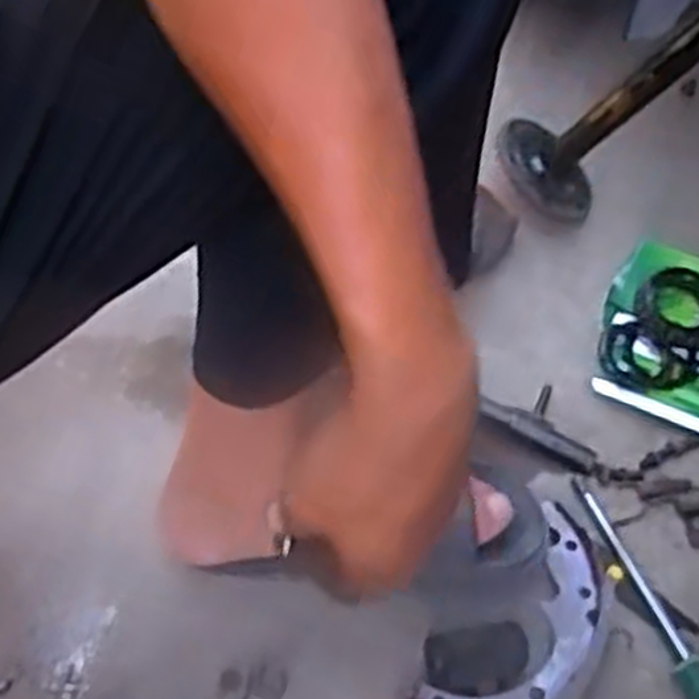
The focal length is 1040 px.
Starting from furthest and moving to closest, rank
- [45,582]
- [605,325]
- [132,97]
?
[605,325], [45,582], [132,97]

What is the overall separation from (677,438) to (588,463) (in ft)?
0.249

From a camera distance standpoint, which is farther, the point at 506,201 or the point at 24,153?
the point at 506,201

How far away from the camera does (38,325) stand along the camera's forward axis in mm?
513

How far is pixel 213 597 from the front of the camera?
0.760 meters

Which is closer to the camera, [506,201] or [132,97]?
[132,97]

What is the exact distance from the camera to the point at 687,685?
2.396ft

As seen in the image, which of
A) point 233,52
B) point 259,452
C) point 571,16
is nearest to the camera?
point 233,52

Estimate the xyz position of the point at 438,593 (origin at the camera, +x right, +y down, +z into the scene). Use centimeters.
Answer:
(6.4, 17.7, 75.6)

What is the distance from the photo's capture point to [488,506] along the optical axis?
2.461 feet

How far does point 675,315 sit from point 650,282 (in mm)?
35

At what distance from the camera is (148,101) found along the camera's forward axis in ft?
1.508

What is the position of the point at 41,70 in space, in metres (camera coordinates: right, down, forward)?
(-0.138, -0.125, 0.463)

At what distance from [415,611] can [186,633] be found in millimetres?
167

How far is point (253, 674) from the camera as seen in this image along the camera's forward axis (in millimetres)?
741

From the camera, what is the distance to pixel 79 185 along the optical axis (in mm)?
485

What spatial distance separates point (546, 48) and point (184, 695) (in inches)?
26.54

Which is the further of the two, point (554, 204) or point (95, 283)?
point (554, 204)

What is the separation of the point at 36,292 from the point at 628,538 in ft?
1.633

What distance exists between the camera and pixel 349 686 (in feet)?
2.426

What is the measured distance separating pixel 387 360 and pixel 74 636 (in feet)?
1.533

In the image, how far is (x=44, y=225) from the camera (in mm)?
493

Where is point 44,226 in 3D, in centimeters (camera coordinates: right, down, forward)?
(-14.6, -5.9, 49.3)
